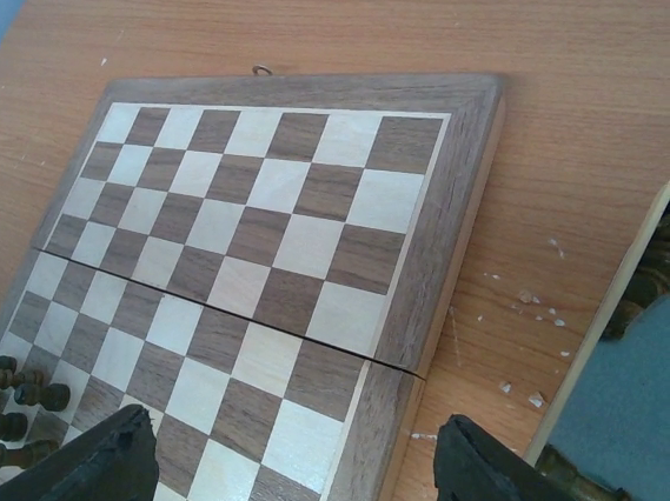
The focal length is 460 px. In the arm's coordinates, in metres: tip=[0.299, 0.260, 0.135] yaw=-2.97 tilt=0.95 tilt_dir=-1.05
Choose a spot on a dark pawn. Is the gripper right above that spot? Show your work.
Dark pawn: at (53, 398)
Where the gripper would land: (424, 444)
Gap right in the picture ≈ -0.196 m
Gap up in the picture ≈ 0.026 m
Picture right, in the arm's axes = (cos(yaw), sin(yaw)) = (cos(-2.97), sin(-2.97)) = (-0.985, -0.171)
Picture up, in the arm's axes = (-sin(yaw), cos(yaw)) = (0.171, -0.985)
Move = gap right * picture right + gap up * picture up = -0.196 * (-0.985, -0.171) + 0.026 * (0.171, -0.985) = (0.198, 0.008) m
Target = tip + move = (0.299, 0.260) + (0.198, 0.008) = (0.497, 0.268) m
Distance to move = sqrt(0.198^2 + 0.008^2) = 0.198 m
Lined up (within 0.02 m)? 0.198 >= 0.02, so no
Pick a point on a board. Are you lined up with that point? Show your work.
Board: at (239, 269)
Where the gripper would land: (424, 444)
Gap right in the picture ≈ -0.080 m
Gap up in the picture ≈ 0.086 m
Picture right, in the arm's axes = (cos(yaw), sin(yaw)) = (cos(-2.97), sin(-2.97)) = (-0.985, -0.171)
Picture up, in the arm's axes = (-sin(yaw), cos(yaw)) = (0.171, -0.985)
Move = gap right * picture right + gap up * picture up = -0.080 * (-0.985, -0.171) + 0.086 * (0.171, -0.985) = (0.094, -0.071) m
Target = tip + move = (0.299, 0.260) + (0.094, -0.071) = (0.393, 0.189) m
Distance to move = sqrt(0.094^2 + (-0.071)^2) = 0.118 m
Lined up (within 0.02 m)? 0.118 >= 0.02, so no
